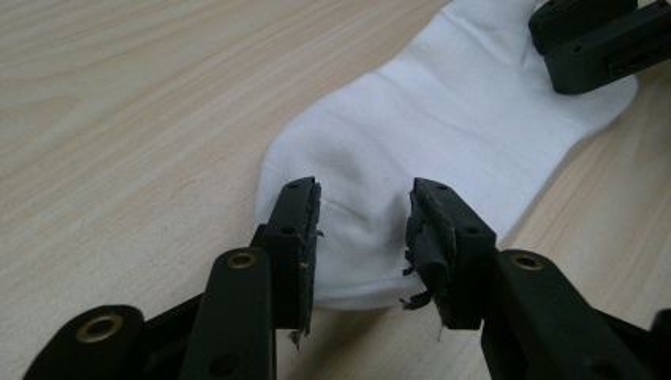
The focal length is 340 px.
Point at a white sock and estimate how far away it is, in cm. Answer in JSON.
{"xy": [442, 135], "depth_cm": 13.0}
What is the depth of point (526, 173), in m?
0.129
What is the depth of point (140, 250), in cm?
10.8
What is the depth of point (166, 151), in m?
0.125
